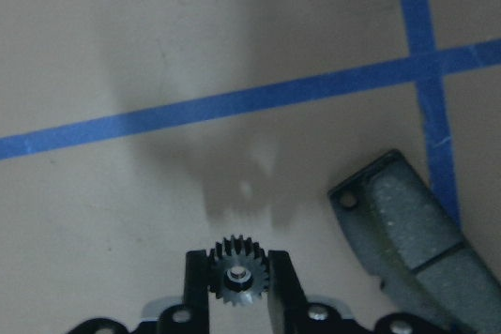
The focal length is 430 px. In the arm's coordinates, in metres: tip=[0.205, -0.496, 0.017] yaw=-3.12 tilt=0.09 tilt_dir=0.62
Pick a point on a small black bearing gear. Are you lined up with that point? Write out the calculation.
Small black bearing gear: at (238, 278)
Spot straight below the gripper: (237, 277)
Error right in the image ≈ 0.001 m
Error up in the image ≈ 0.008 m
Image right, in the arm's axes = (cos(yaw), sin(yaw)) = (cos(-3.12), sin(-3.12)) = (-1.000, -0.022)
Image up, in the arm's axes = (-sin(yaw), cos(yaw)) = (0.022, -1.000)
Move = error right × image right + error up × image up = 0.001 × (-1.000, -0.022) + 0.008 × (0.022, -1.000) = (-0.001, -0.008) m
Goal = tip + move = (0.205, -0.496) + (-0.001, -0.008) = (0.204, -0.504) m
Length of the move = √((-0.001)² + (-0.008)²) = 0.008 m
Lined up (within 0.02 m)? 0.008 < 0.02, so yes
